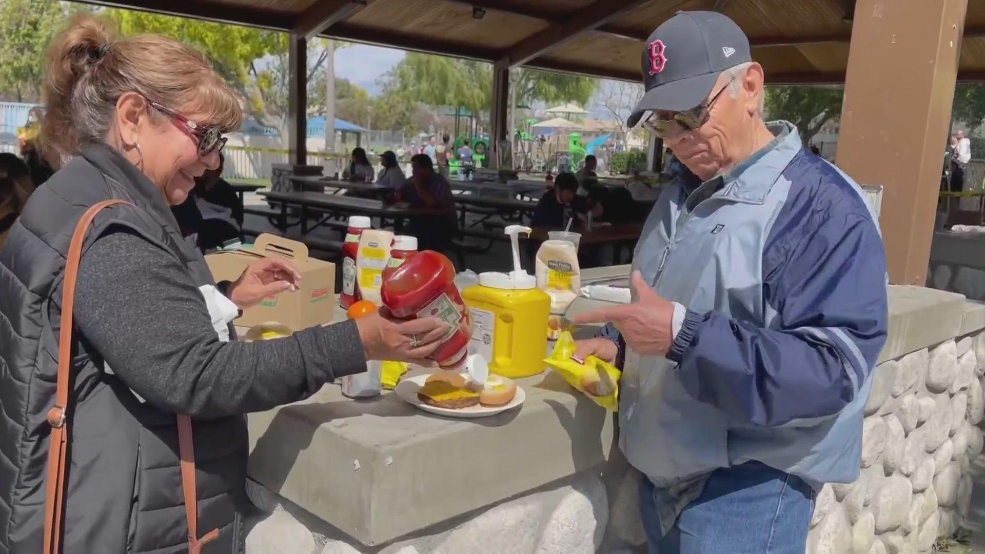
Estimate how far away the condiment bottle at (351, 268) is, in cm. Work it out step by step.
Edges: (360, 215), (344, 308)
Physical span ≈ 26.6 cm
Apparent span = √((360 − 344)² + (308 − 215)²) = 94 px
Focal length ≈ 770 px
Depth = focal length × physical span / apparent span = 770 × 26.6 / 94 = 217.9 cm
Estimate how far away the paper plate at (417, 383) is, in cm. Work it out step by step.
Edges: (396, 386), (523, 403)
Physical span ≈ 26.7 cm
Apparent span = √((523 − 396)² + (403 − 386)²) = 128 px
Depth = focal length × physical span / apparent span = 770 × 26.7 / 128 = 160.6 cm
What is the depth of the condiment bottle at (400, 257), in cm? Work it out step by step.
Edges: (401, 235), (386, 277)
Physical span ≈ 11.5 cm
Apparent span = √((401 − 386)² + (277 − 235)²) = 45 px
Depth = focal length × physical span / apparent span = 770 × 11.5 / 45 = 196.8 cm
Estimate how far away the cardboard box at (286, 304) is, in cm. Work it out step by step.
Edges: (209, 268), (335, 268)
Physical span ≈ 34.9 cm
Apparent span = 335 − 209 = 126 px
Depth = focal length × physical span / apparent span = 770 × 34.9 / 126 = 213.3 cm
